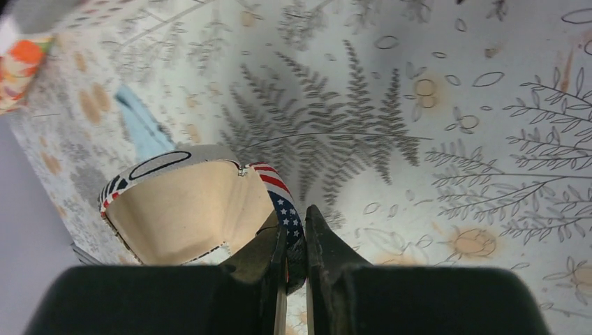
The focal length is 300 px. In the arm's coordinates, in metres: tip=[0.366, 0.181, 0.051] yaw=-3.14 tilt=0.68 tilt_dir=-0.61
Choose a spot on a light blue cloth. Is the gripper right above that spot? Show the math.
Light blue cloth: pixel (151, 139)
Spot straight below the gripper: (339, 171)
Gap right in the picture ≈ -0.195 m
Gap up in the picture ≈ -0.023 m (measured in the arm's xy plane; from this camera angle, the point appears above the landing spot)
Picture right, in the arm's axes = (cos(yaw), sin(yaw)) = (cos(-3.14), sin(-3.14)) = (-1.000, -0.002)
Picture up, in the arm's axes = (-sin(yaw), cos(yaw)) = (0.002, -1.000)
Move = gap right × picture right + gap up × picture up = -0.195 × (-1.000, -0.002) + (-0.023) × (0.002, -1.000) = (0.195, 0.023) m
Target = tip + move = (0.366, 0.181) + (0.195, 0.023) = (0.561, 0.204) m
Distance to move = √(0.195² + 0.023²) = 0.196 m
Lined up (within 0.02 m)? 0.196 ≥ 0.02, so no
